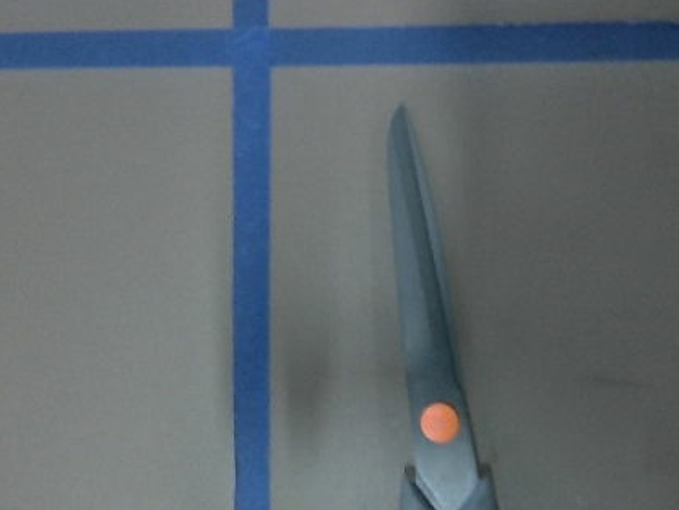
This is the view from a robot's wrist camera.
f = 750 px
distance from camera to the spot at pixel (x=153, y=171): 208 mm
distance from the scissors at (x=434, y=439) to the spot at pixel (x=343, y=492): 31 mm
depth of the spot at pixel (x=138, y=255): 209 mm
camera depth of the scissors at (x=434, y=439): 191 mm
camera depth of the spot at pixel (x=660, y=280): 186 mm
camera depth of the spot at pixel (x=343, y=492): 201 mm
